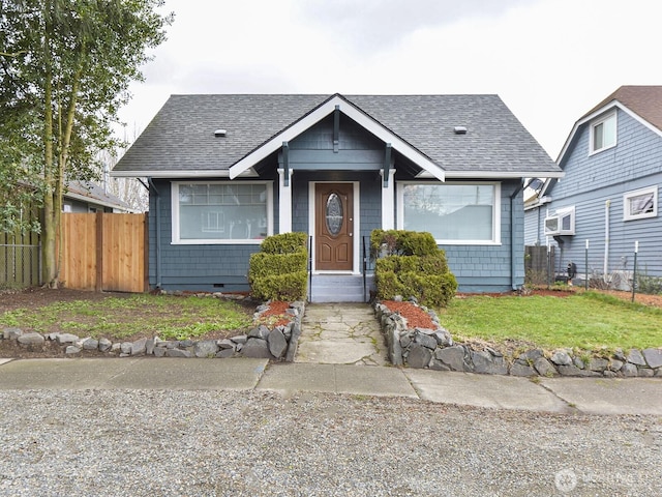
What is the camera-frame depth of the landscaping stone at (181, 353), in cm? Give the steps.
Edges: (165, 353), (193, 355)
True span parallel to the image plane ≈ 33.8 cm
Span in the image = √((193 − 165)² + (355 − 353)²) = 28 px
Focal length ≈ 420 px
Distance = focal length × true span ÷ span in the image = 420 × 33.8 ÷ 28 = 507.0 cm
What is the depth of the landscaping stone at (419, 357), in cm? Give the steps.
Edges: (407, 356), (431, 356)
True span parallel to the image plane ≈ 28.3 cm
Span in the image = 431 − 407 = 24 px
Distance = focal length × true span ÷ span in the image = 420 × 28.3 ÷ 24 = 495.2 cm
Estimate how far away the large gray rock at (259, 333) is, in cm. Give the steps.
Edges: (248, 332), (269, 332)
True span parallel to the image plane ≈ 24.8 cm
Span in the image = 269 − 248 = 21 px
Distance = focal length × true span ÷ span in the image = 420 × 24.8 ÷ 21 = 496.0 cm
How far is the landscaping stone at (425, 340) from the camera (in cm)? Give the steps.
Edges: (414, 336), (437, 345)
True span parallel to the image plane ≈ 27.5 cm
Span in the image = √((437 − 414)² + (345 − 336)²) = 25 px
Distance = focal length × true span ÷ span in the image = 420 × 27.5 ÷ 25 = 462.0 cm
